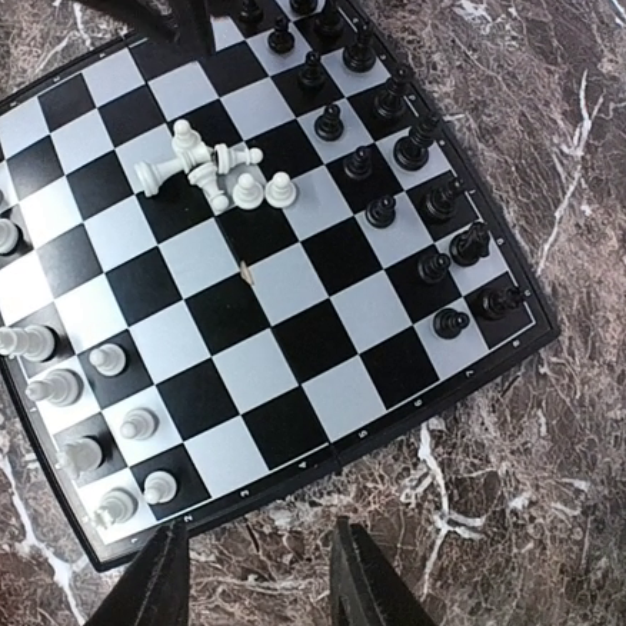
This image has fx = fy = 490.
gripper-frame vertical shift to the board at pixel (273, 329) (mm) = down 29
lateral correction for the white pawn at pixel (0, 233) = left
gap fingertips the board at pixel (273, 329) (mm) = 150
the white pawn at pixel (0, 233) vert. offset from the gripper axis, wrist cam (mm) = up 16
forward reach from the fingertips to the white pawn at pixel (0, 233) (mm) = 169
